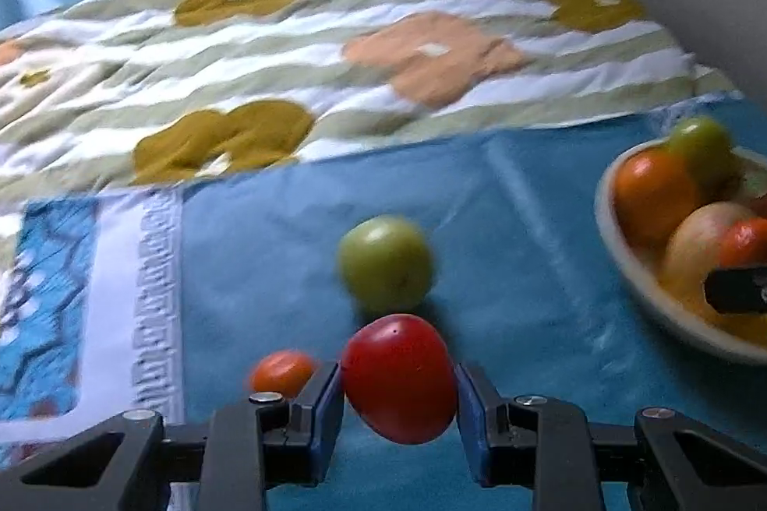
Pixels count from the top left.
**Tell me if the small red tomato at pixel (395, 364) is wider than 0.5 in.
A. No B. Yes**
B.

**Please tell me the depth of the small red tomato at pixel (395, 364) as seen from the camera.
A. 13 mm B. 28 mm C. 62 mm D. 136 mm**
D.

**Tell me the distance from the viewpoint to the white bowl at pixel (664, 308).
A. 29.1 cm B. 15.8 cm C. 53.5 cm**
A.

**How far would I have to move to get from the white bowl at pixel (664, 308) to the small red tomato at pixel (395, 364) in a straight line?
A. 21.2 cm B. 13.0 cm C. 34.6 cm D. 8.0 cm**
A.

